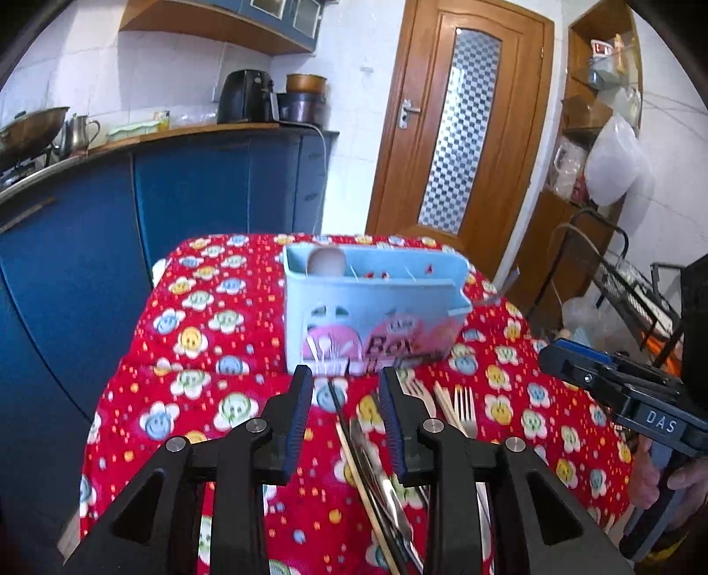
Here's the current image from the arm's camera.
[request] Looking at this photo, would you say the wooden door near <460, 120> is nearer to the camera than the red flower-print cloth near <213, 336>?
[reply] No
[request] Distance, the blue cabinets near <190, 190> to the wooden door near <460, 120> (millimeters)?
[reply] Around 1342 millimeters.
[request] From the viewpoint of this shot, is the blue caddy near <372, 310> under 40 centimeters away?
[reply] Yes
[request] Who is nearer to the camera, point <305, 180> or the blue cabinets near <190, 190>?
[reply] Should be the blue cabinets near <190, 190>.
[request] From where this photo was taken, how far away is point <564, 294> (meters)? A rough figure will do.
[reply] Its depth is about 0.69 meters.
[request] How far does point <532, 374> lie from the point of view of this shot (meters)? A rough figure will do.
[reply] Estimated at 0.29 meters.
